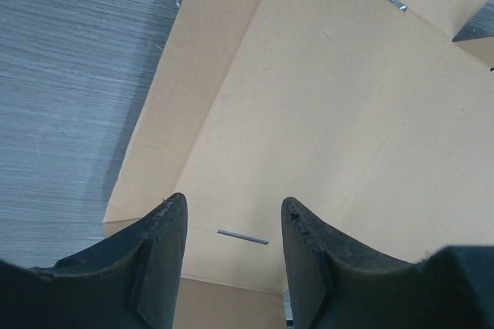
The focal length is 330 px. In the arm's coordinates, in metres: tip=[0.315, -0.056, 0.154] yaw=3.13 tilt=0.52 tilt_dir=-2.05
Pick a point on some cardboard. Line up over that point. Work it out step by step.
Cardboard: at (353, 118)
Where the gripper would land: (192, 115)
Gap right in the image ≈ 0.150 m
Gap up in the image ≈ -0.012 m
Image right, in the arm's axes = (cos(yaw), sin(yaw)) = (cos(3.13), sin(3.13)) = (-1.000, 0.012)
Image up, in the arm's axes = (-sin(yaw), cos(yaw)) = (-0.012, -1.000)
Move = gap right × image right + gap up × image up = 0.150 × (-1.000, 0.012) + (-0.012) × (-0.012, -1.000) = (-0.150, 0.014) m
Goal = tip + move = (0.315, -0.056) + (-0.150, 0.014) = (0.165, -0.042) m
Length of the move = √((-0.150)² + 0.014²) = 0.151 m
Lined up already (within 0.02 m)? 0.151 ≥ 0.02, so no
